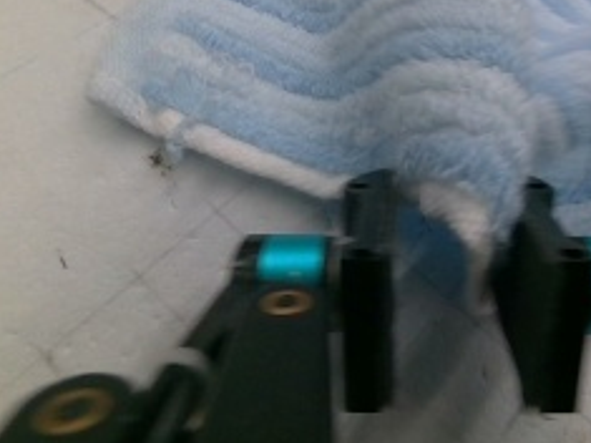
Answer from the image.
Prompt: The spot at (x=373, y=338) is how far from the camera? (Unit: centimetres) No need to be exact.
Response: 7 centimetres

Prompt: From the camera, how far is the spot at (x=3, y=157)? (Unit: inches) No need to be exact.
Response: 5 inches

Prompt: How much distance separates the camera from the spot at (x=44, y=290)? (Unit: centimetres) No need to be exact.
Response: 11 centimetres

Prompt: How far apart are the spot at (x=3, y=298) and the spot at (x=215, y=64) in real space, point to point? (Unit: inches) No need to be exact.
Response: 2 inches

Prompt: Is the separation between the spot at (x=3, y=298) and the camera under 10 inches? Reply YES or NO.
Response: YES

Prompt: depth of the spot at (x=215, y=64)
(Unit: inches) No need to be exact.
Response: 4 inches

